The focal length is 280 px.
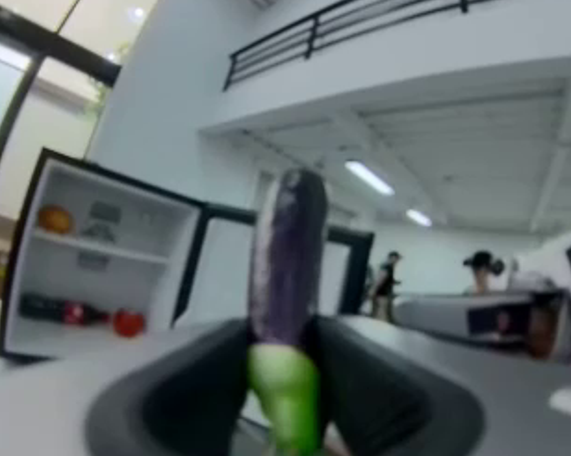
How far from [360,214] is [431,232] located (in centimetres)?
182.5

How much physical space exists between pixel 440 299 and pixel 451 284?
615.7 centimetres

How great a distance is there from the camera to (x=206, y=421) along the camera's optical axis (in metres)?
0.080

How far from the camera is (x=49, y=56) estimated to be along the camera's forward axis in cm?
218.8

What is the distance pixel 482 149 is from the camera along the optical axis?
2637 mm

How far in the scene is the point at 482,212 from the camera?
4.553m

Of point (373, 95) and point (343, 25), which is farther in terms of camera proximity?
point (343, 25)

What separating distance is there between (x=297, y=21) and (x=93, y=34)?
2.528 meters

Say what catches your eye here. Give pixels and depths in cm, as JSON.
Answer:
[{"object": "eggplant", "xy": [290, 249], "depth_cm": 11.7}]

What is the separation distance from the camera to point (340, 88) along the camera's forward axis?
1976 mm

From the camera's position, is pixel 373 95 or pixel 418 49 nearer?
pixel 418 49

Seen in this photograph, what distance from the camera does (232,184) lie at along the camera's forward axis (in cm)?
385.1

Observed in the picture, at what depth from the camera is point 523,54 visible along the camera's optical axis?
107.8 centimetres

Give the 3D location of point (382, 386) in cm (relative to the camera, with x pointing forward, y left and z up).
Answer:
(7.3, -2.7, -4.5)

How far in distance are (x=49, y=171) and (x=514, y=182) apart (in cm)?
446.3

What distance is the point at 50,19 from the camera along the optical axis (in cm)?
204.9

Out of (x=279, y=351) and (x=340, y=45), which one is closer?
(x=279, y=351)

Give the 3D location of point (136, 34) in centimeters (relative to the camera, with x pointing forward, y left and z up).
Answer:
(285.3, 198.9, 249.7)
